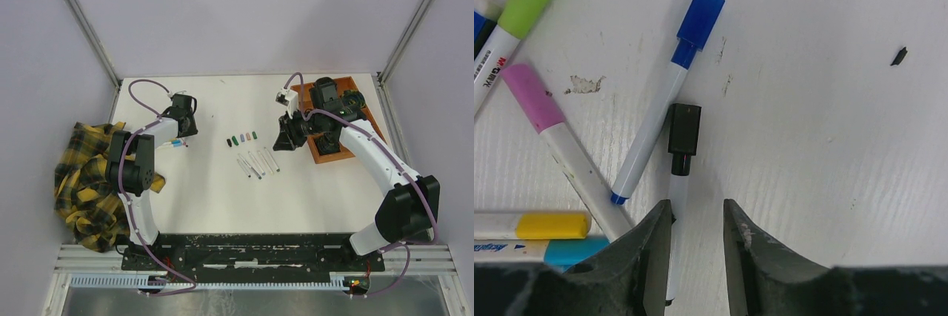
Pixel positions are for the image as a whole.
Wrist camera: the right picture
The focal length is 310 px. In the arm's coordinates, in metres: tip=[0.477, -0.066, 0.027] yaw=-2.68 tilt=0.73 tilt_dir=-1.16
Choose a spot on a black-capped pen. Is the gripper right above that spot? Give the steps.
Black-capped pen: at (684, 129)
Spot straight below the gripper: (695, 200)
Error right in the image ≈ -0.005 m
Error up in the image ≈ 0.035 m
Image right, in the arm's axes = (cos(yaw), sin(yaw)) = (cos(-2.68), sin(-2.68)) = (-0.895, -0.445)
Image up, in the arm's axes = (-sin(yaw), cos(yaw)) = (0.445, -0.895)
Move = error right * image right + error up * image up = -0.005 * (-0.895, -0.445) + 0.035 * (0.445, -0.895) = (0.020, -0.029) m
Target = tip + move = (0.477, -0.066) + (0.020, -0.029) = (0.497, -0.095) m
Length of the move = sqrt(0.020^2 + (-0.029)^2) = 0.035 m
Lined up (within 0.02 m)? 0.035 >= 0.02, so no
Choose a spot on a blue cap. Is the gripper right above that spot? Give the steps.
Blue cap: at (700, 9)
Spot straight below the gripper: (695, 200)
Error right in the image ≈ 0.003 m
Error up in the image ≈ 0.086 m
Image right, in the arm's axes = (cos(yaw), sin(yaw)) = (cos(-2.68), sin(-2.68)) = (-0.895, -0.445)
Image up, in the arm's axes = (-sin(yaw), cos(yaw)) = (0.445, -0.895)
Move = error right * image right + error up * image up = 0.003 * (-0.895, -0.445) + 0.086 * (0.445, -0.895) = (0.036, -0.078) m
Target = tip + move = (0.477, -0.066) + (0.036, -0.078) = (0.513, -0.144) m
Length of the move = sqrt(0.036^2 + (-0.078)^2) = 0.086 m
Lined up (within 0.02 m)? 0.086 >= 0.02, so no
